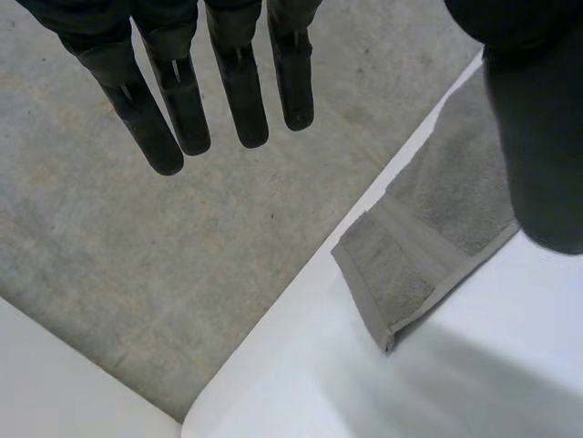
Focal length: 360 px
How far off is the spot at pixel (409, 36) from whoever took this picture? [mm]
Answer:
Somewhere near 675 mm.
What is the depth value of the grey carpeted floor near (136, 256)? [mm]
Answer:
It's about 572 mm away.
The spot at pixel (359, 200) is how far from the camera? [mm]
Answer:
Approximately 650 mm.
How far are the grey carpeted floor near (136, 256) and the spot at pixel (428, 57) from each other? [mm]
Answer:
Roughly 645 mm in a straight line.
